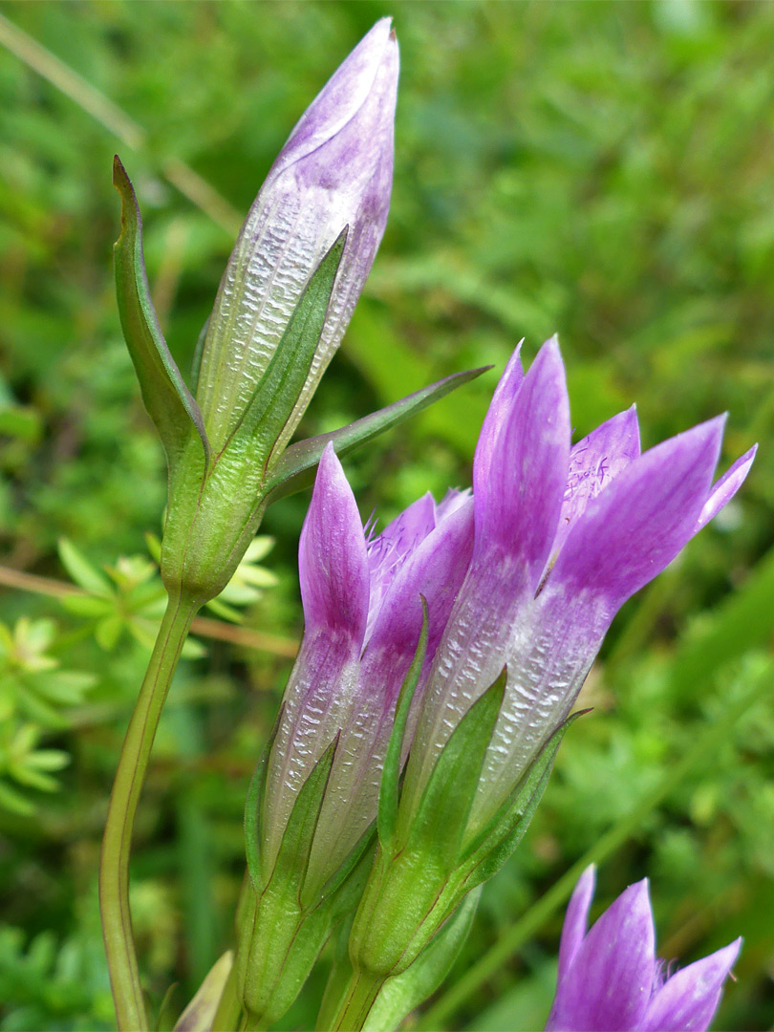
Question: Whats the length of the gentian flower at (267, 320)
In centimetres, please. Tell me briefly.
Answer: Roughly 2.9 cm.

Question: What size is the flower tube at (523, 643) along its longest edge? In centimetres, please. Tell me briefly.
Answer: close to 3.0 cm

